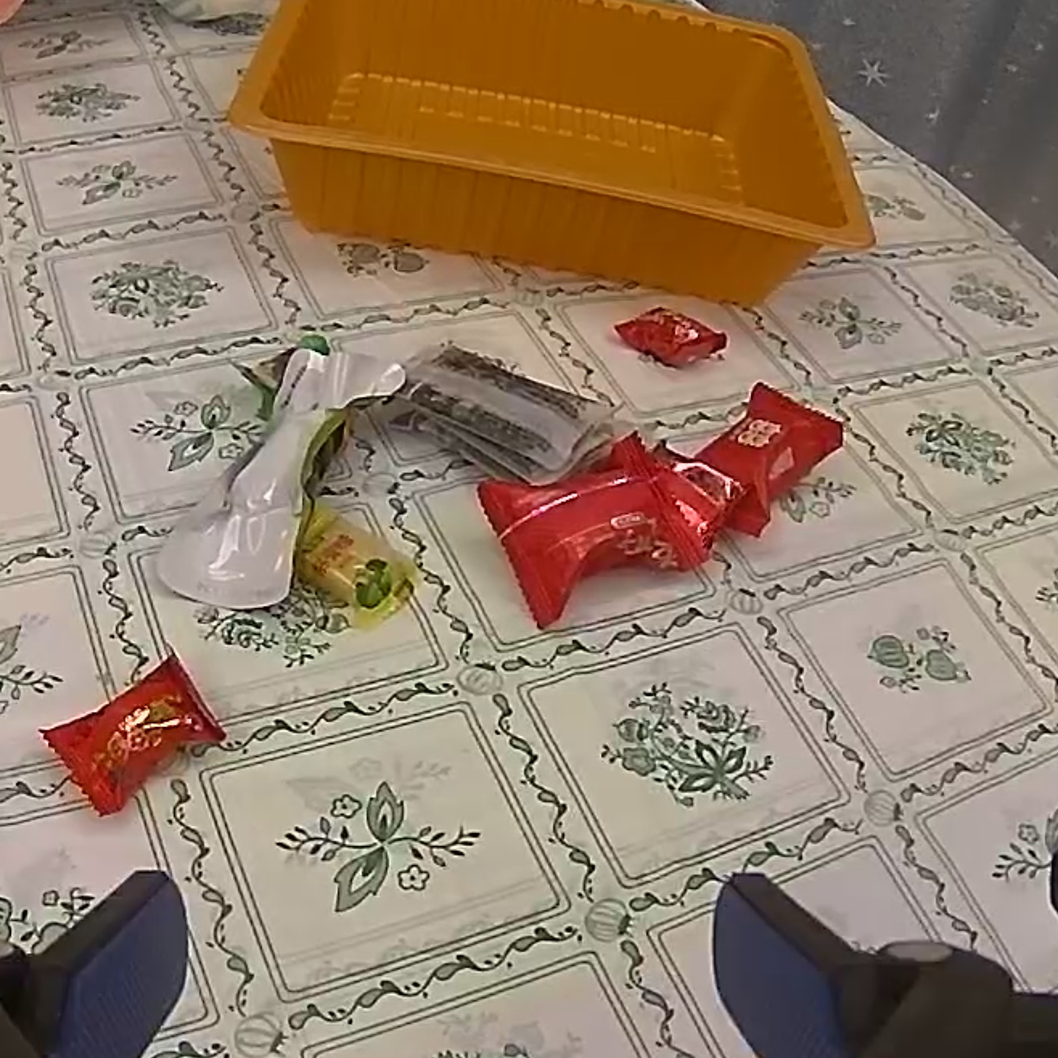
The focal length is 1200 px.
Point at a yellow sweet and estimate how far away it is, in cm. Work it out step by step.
Pixel: (359, 571)
Edge pixels: (296, 540), (407, 602)
Size in pixels = sqrt((407 - 296)^2 + (602 - 540)^2) = 127 px
Physical size ≈ 4.1 cm
Distance from the camera = focal length * physical size / size in pixels = 1200 * 4.1 / 127 = 38.7 cm
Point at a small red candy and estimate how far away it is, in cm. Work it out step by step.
Pixel: (672, 335)
Edge pixels: (620, 322), (721, 356)
Size in pixels = sqrt((721 - 620)^2 + (356 - 322)^2) = 107 px
Physical size ≈ 4.5 cm
Distance from the camera = focal length * physical size / size in pixels = 1200 * 4.5 / 107 = 50.5 cm
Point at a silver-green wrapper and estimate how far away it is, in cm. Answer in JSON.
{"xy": [267, 504], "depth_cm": 38.2}
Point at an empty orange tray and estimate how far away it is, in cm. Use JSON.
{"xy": [782, 118], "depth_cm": 56.9}
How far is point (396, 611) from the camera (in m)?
0.389
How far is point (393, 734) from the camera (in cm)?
36.0
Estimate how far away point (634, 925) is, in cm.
32.9
